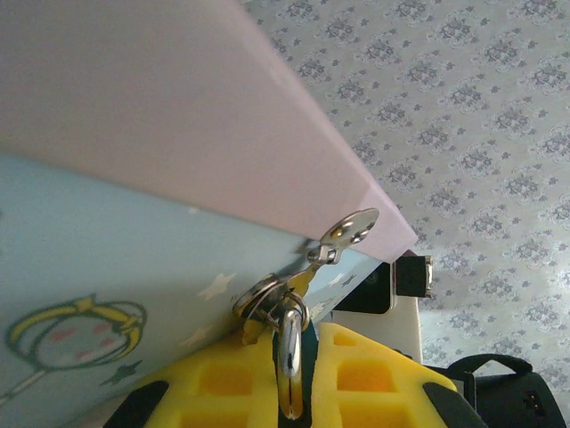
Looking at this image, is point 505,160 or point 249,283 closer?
point 249,283

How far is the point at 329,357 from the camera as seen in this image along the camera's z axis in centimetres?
7.2

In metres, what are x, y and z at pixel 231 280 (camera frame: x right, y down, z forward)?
(-0.011, 0.013, 0.066)

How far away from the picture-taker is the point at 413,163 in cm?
64.5

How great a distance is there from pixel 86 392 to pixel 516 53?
0.742 meters

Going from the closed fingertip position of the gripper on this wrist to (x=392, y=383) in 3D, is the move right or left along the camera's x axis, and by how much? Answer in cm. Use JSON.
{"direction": "right", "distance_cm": 1.9}

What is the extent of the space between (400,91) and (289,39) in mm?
237

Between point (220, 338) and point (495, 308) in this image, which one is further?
point (495, 308)

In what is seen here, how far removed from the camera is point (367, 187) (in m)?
0.074

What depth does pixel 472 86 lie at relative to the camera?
610mm

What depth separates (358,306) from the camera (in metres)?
0.200

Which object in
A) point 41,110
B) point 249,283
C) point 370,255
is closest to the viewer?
point 41,110

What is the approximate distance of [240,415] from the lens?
0.180ft

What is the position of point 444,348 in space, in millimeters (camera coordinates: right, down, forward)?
(297, 255, 662)

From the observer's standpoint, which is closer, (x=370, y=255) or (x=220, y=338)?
(x=220, y=338)

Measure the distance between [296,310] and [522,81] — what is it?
2.287 ft

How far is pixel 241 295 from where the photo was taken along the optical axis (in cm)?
7.4

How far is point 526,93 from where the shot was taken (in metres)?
0.591

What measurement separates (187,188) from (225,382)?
45mm

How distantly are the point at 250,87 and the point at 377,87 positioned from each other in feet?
2.182

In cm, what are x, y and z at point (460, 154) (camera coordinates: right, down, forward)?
(30.7, -10.7, 62.5)

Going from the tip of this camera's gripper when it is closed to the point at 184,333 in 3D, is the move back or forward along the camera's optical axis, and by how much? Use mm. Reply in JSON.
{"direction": "back", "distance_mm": 24}

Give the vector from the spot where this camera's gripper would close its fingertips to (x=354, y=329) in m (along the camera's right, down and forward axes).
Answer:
(0.036, 0.031, 0.107)

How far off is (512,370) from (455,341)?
46.9 cm

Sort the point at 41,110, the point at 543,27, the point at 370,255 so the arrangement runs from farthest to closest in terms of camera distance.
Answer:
the point at 543,27 > the point at 370,255 > the point at 41,110

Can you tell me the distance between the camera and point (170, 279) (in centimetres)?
5.5

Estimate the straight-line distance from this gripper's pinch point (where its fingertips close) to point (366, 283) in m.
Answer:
0.115
